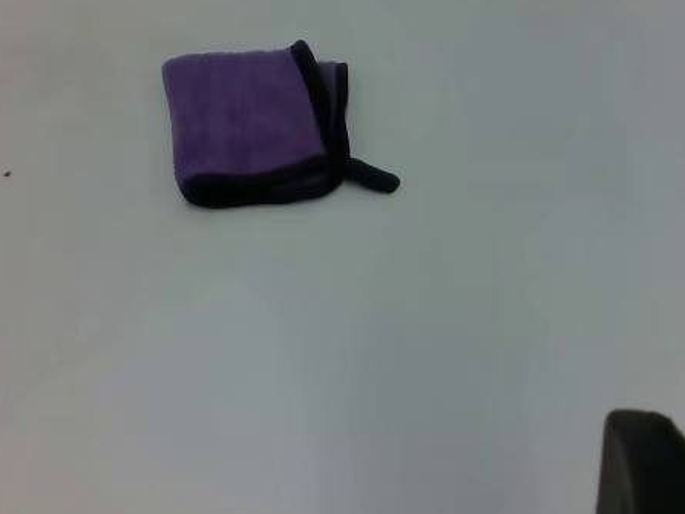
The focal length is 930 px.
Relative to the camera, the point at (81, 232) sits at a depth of 56 centimetres.
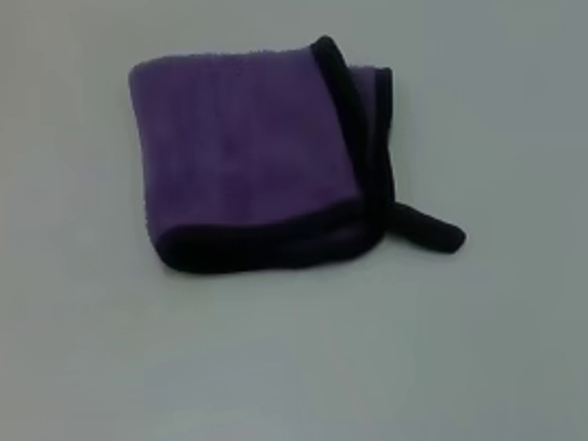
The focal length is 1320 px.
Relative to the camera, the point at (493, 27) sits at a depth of 66 centimetres.
